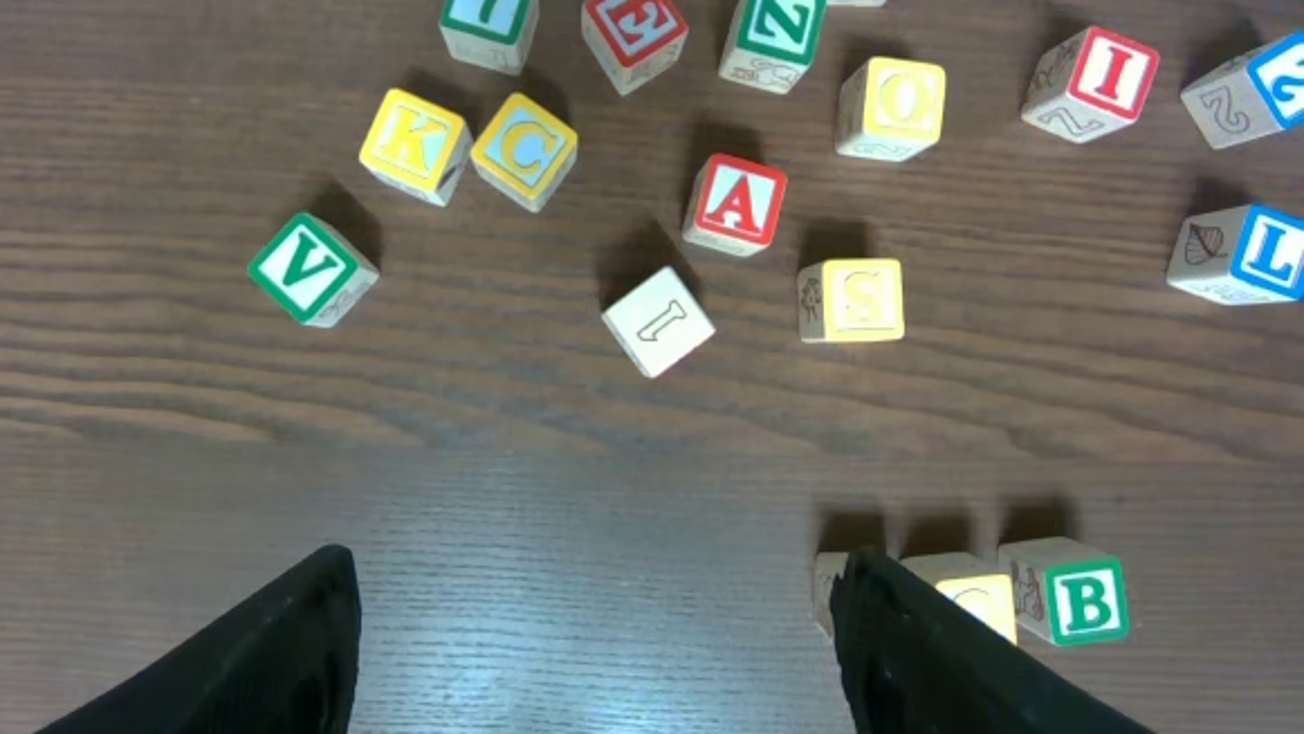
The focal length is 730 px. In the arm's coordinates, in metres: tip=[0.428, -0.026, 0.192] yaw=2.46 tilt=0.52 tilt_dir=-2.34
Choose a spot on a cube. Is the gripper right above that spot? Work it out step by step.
Cube: at (1096, 70)
Spot straight below the gripper: (560, 444)
Gap right in the picture ≈ 0.200 m
Gap up in the picture ≈ 0.146 m
Picture right, in the arm's axes = (cos(yaw), sin(yaw)) = (cos(2.46), sin(2.46)) = (-0.777, 0.630)
Picture up, in the arm's axes = (-sin(yaw), cos(yaw)) = (-0.630, -0.777)
Move = gap right × picture right + gap up × picture up = 0.200 × (-0.777, 0.630) + 0.146 × (-0.630, -0.777) = (-0.247, 0.013) m
Target = tip + move = (0.428, -0.026) + (-0.247, 0.013) = (0.181, -0.013) m
Distance to move = √((-0.247)² + 0.013²) = 0.247 m
Lined up (within 0.02 m)? 0.247 ≥ 0.02, so no
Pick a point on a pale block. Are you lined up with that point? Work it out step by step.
Pale block: at (658, 322)
Spot straight below the gripper: (560, 444)
Gap right in the picture ≈ 0.034 m
Gap up in the picture ≈ 0.047 m
Picture right, in the arm's axes = (cos(yaw), sin(yaw)) = (cos(2.46), sin(2.46)) = (-0.777, 0.630)
Picture up, in the arm's axes = (-sin(yaw), cos(yaw)) = (-0.630, -0.777)
Move = gap right × picture right + gap up × picture up = 0.034 × (-0.777, 0.630) + 0.047 × (-0.630, -0.777) = (-0.056, -0.015) m
Target = tip + move = (0.428, -0.026) + (-0.056, -0.015) = (0.372, -0.041) m
Distance to move = √((-0.056)² + (-0.015)²) = 0.058 m
Lined up (within 0.02 m)? 0.058 ≥ 0.02, so no
